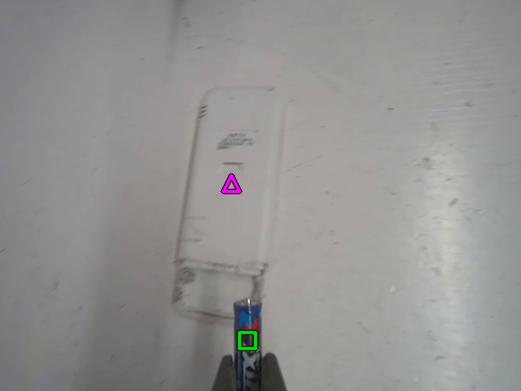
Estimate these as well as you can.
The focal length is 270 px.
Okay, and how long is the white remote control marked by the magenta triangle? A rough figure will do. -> 139 millimeters.
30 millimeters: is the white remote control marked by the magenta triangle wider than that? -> Yes.
